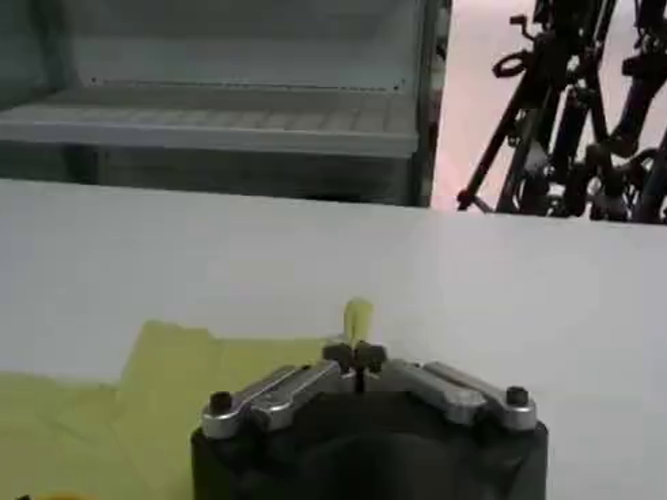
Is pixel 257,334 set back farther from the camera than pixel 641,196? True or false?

False

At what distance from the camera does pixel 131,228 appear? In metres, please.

Approx. 0.349 metres

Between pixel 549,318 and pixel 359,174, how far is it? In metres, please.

Approx. 0.949 metres

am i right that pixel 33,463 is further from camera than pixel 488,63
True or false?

False

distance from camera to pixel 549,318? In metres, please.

Approx. 0.249 metres

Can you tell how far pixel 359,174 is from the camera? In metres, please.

Approx. 1.168 metres

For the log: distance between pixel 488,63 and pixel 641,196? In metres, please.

Approx. 0.446 metres

